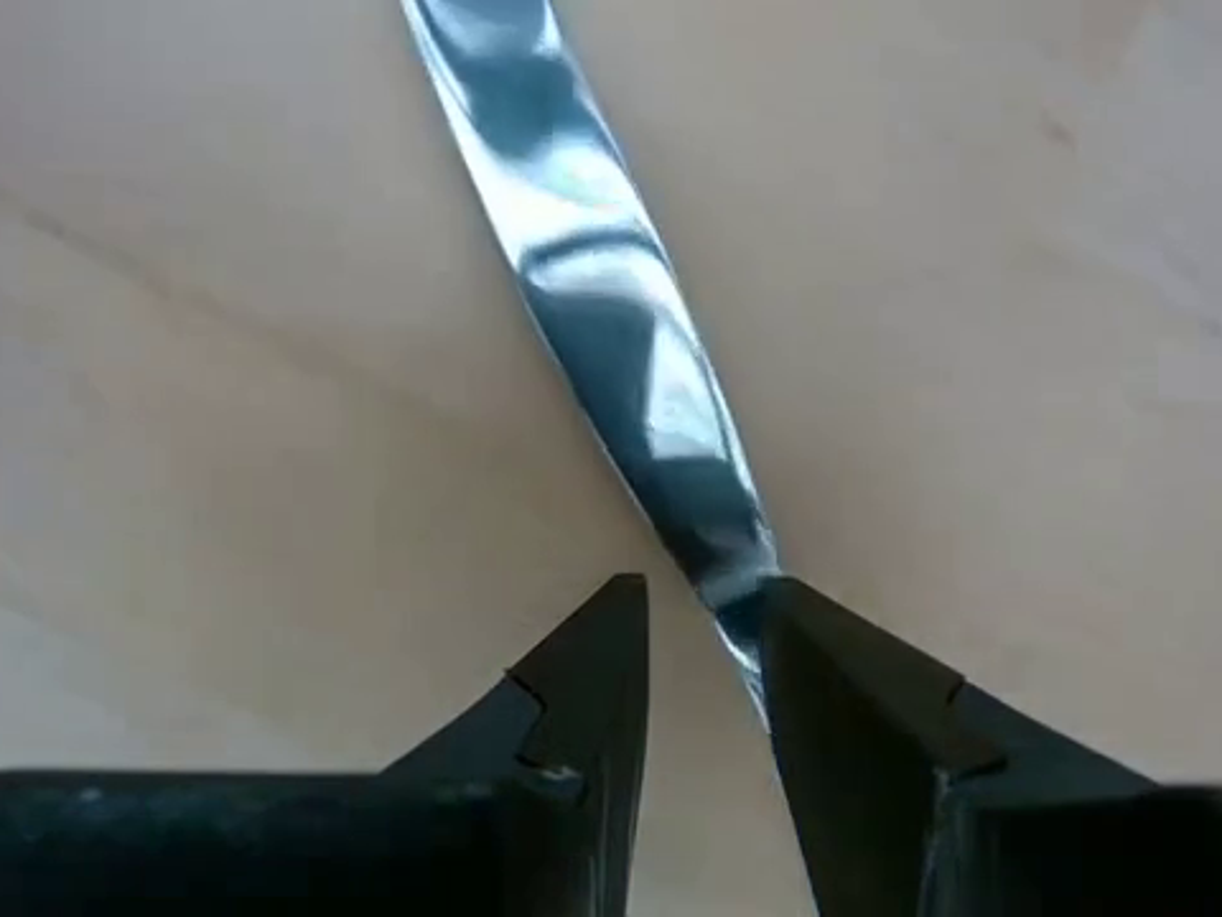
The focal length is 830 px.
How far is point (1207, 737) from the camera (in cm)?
12.5
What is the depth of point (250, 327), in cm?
10.5
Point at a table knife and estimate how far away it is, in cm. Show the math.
Pixel: (599, 332)
Opposite edges: (561, 367), (687, 313)
Span in the image = √((687 − 561)² + (367 − 313)²) = 137 px
True span ≈ 1.8 cm
Depth = focal length × true span / span in the image = 830 × 1.8 / 137 = 10.9 cm
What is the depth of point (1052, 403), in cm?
11.6
